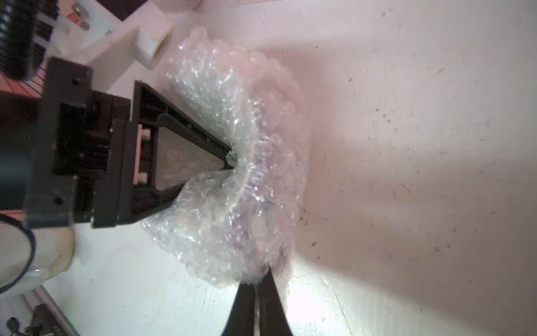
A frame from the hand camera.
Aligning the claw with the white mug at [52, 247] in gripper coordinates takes 313 mm left and 137 mm down.
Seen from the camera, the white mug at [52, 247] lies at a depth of 280 mm.
